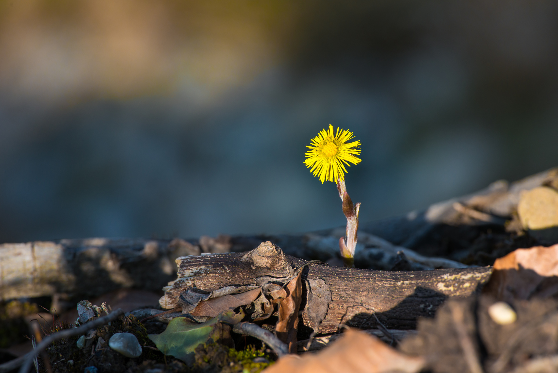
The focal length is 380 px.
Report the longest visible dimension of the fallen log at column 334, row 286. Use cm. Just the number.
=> 13
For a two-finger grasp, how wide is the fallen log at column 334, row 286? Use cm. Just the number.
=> 3
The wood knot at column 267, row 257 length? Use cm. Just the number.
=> 2
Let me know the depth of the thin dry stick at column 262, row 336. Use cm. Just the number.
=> 14
